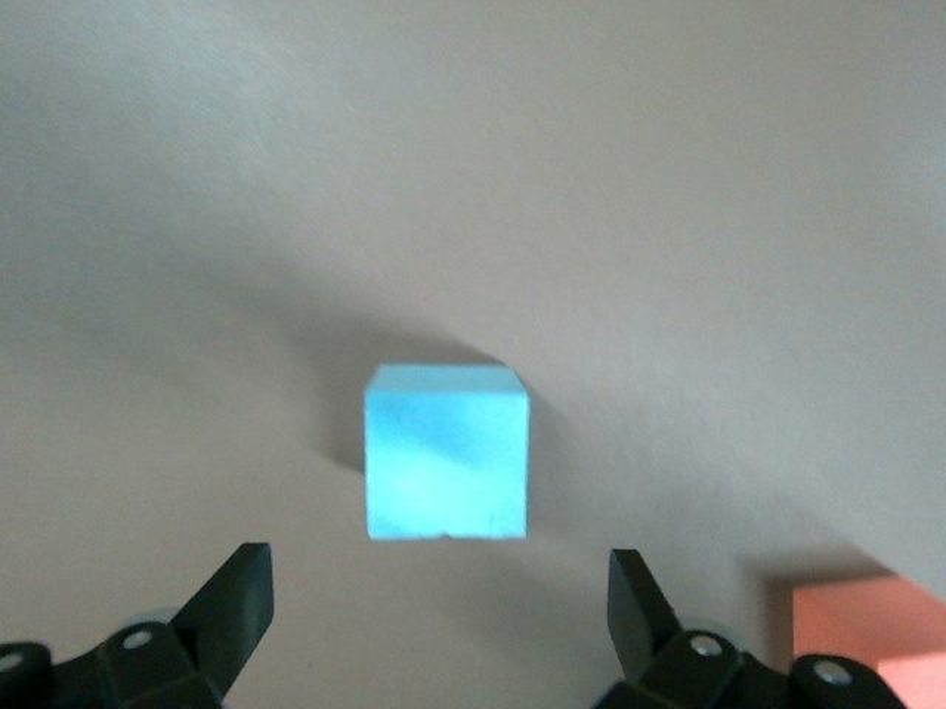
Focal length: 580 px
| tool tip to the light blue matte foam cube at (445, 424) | 6.4cm |
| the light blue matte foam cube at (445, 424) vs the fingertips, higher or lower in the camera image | higher |
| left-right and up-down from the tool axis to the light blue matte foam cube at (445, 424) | 0.2cm to the left, 3.4cm up |
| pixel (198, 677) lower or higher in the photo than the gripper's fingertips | lower |
